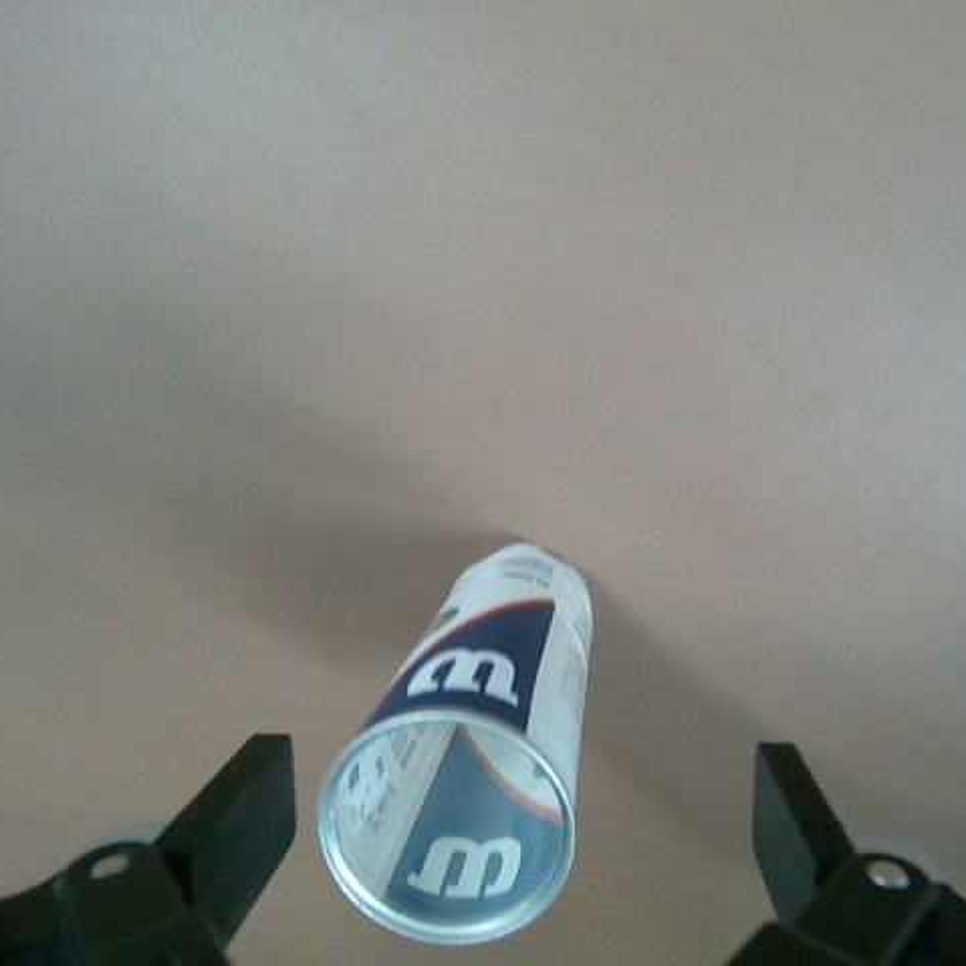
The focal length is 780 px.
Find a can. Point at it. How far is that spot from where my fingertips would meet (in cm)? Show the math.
Where the fingertips would meet: at (526, 786), depth: about 16.4 cm
Can: at (480, 712), depth: about 24.4 cm
Ahead = object depth - fingertip depth = 24.4 - 16.4 = 8.0 cm
Right of the fingertips: about -1.9 cm
Down from the fingertips: about 0.7 cm
Distance = sqrt(ahead^2 + right^2 + down^2) = sqrt(8.0^2 + (-1.9)^2 + 0.7^2) = 8.3 cm
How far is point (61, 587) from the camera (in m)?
0.44
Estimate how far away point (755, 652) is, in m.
0.43
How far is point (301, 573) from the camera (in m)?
0.43
